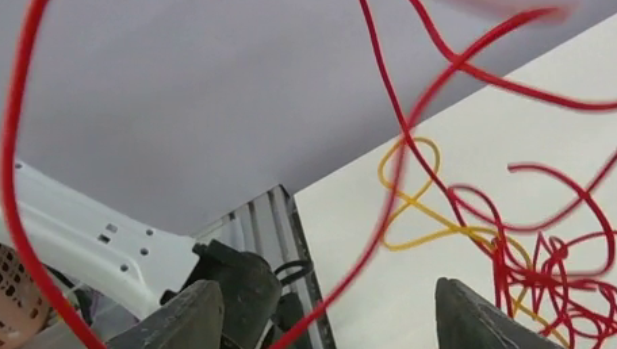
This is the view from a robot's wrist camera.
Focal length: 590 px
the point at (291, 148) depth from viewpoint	29.9 in.
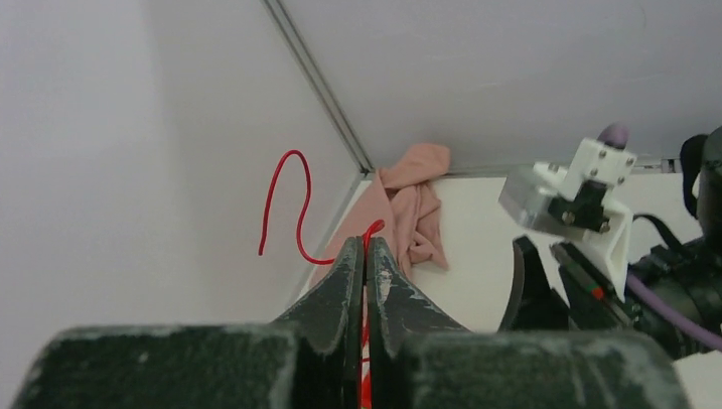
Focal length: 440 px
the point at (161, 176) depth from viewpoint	26.6 in.
